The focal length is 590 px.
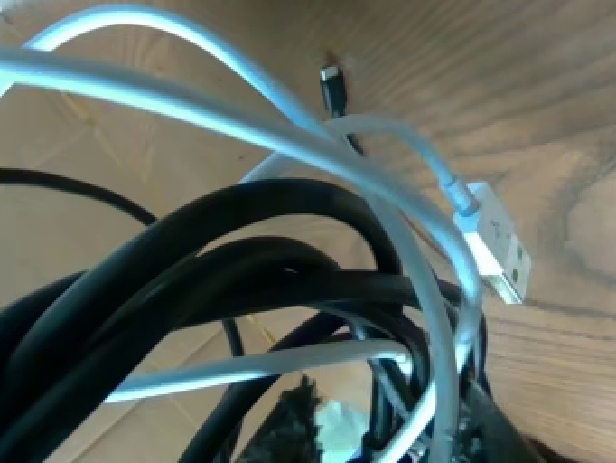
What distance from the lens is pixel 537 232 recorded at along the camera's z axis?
230mm

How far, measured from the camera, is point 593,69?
15.8 centimetres

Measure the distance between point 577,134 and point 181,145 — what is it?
1.542 feet

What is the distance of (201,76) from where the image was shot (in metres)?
0.413

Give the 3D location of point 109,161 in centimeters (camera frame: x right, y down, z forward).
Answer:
(-31.3, -11.1, 95.7)

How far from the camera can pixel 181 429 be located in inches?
36.71

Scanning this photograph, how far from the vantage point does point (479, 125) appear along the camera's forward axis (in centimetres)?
21.3

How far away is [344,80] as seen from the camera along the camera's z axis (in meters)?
0.268

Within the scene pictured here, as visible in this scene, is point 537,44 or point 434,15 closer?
point 537,44

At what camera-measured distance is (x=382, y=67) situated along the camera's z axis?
238 millimetres

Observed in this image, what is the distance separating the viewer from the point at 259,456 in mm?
74

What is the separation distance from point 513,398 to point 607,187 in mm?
223

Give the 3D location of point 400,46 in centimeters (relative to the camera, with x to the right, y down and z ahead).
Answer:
(3.5, -7.0, 21.8)

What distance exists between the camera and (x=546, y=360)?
0.977ft

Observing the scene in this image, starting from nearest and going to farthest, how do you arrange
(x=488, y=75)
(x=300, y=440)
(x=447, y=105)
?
1. (x=300, y=440)
2. (x=488, y=75)
3. (x=447, y=105)

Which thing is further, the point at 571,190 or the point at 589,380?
the point at 589,380

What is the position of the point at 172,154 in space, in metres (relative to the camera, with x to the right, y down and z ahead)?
(-0.146, -0.084, 0.651)

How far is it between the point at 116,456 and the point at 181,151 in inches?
21.12

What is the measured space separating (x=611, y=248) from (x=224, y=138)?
32.6 centimetres

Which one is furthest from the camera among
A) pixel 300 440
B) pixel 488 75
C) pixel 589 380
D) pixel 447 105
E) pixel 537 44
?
pixel 589 380

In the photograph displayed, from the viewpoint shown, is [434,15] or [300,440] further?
[434,15]

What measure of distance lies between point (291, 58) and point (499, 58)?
133mm

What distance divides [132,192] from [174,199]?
6.15 inches
